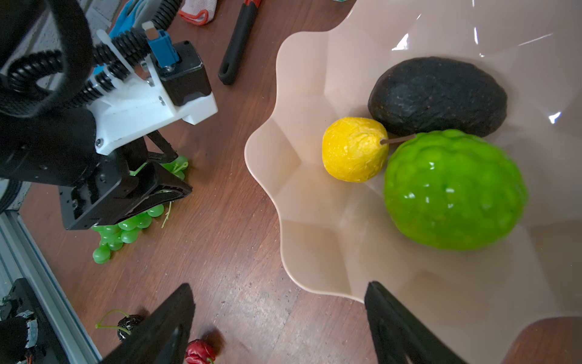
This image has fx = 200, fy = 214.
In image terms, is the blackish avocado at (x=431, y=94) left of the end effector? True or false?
false
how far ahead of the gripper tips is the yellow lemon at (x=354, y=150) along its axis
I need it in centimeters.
about 8 cm
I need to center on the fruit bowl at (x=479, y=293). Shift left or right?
right
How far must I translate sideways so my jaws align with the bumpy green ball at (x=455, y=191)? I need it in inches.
4 in to the right
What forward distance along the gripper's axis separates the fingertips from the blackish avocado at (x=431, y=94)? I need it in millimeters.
about 87 mm
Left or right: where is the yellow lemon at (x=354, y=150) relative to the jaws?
right
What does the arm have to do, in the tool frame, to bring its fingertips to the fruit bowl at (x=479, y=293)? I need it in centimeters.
13 cm to the right; 3 cm down; 2 cm forward
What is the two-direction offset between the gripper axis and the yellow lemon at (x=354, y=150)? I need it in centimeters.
6 cm to the right; 4 cm up
